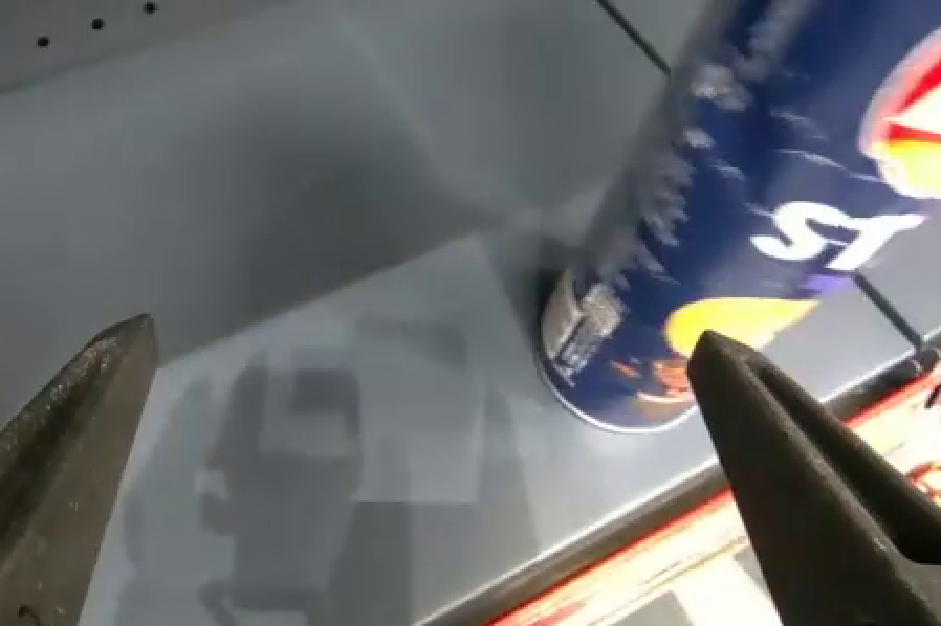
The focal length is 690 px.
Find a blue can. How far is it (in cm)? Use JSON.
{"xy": [851, 105], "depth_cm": 11.4}
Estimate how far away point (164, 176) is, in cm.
29.1
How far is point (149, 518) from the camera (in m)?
0.23
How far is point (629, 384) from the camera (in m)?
0.22
